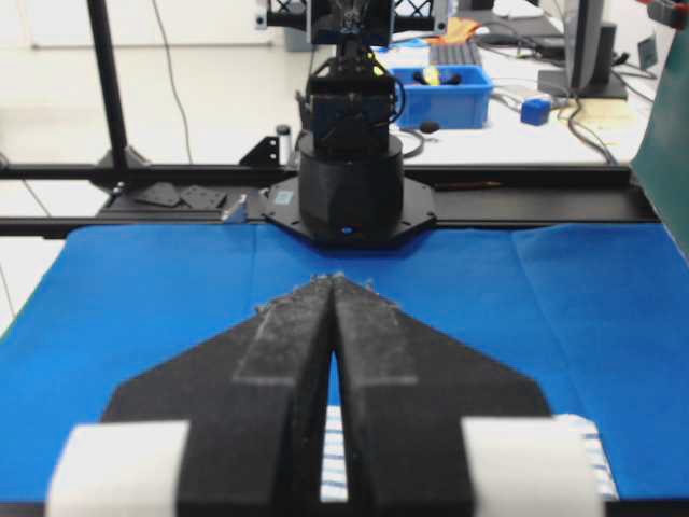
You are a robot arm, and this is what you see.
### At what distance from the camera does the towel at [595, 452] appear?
7.7cm

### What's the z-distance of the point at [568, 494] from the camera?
7.9cm

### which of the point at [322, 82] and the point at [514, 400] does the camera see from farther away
the point at [322, 82]

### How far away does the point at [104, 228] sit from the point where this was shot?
83.2cm

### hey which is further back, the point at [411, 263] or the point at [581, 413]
the point at [411, 263]

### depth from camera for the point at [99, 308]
68.9cm

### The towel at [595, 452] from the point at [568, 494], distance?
0.6cm

